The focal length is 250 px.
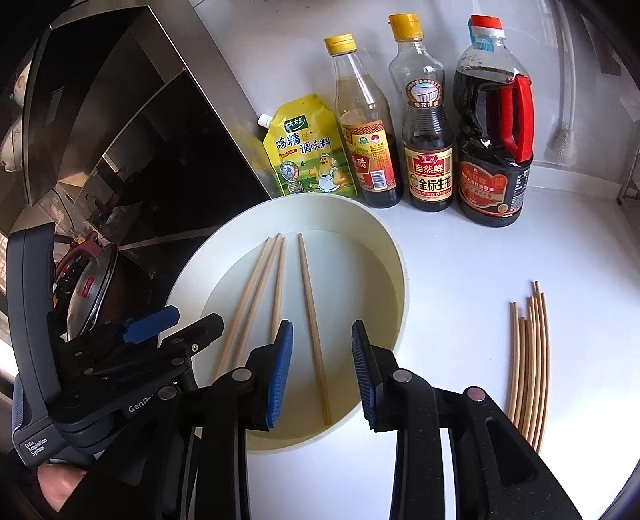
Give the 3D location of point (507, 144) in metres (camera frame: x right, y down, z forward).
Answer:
(0.199, -0.137, 0.181)

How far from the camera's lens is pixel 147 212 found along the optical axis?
1.717ft

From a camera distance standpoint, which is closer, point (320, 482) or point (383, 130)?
point (320, 482)

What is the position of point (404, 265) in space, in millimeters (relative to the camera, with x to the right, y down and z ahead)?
(66, -5, 189)

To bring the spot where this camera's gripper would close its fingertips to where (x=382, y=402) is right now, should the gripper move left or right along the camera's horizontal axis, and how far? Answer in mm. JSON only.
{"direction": "right", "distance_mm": 19}

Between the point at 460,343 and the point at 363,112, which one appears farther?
the point at 363,112

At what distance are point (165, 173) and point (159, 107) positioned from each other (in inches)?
5.81

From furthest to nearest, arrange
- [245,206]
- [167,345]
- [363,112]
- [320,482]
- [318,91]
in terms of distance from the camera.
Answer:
[245,206] > [318,91] > [363,112] > [320,482] > [167,345]

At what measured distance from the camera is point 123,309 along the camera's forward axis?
26.8 centimetres

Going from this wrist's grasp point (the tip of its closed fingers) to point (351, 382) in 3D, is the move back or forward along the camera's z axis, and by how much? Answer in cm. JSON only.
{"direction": "forward", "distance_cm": 7.9}

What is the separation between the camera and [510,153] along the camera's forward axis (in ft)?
0.597

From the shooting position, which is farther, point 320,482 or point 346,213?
point 346,213

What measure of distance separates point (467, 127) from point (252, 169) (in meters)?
0.294

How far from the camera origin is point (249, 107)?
0.307 meters

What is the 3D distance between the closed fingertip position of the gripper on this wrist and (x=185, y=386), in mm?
78

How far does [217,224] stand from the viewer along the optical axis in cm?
45.4

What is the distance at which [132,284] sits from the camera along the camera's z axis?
0.300 m

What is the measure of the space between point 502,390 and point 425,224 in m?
0.228

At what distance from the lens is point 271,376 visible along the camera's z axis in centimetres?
8.1

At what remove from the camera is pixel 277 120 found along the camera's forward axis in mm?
321

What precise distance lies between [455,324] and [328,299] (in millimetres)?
140

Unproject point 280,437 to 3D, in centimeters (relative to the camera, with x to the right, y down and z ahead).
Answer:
(-3.9, 15.8, 19.5)

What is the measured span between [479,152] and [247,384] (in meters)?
0.289

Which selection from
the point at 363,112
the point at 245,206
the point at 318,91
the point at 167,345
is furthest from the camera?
the point at 245,206

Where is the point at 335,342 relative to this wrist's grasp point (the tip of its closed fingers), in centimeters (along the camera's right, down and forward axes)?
(1.3, 3.2, 10.7)

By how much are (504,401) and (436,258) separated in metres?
0.182

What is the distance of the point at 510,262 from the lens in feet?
0.762
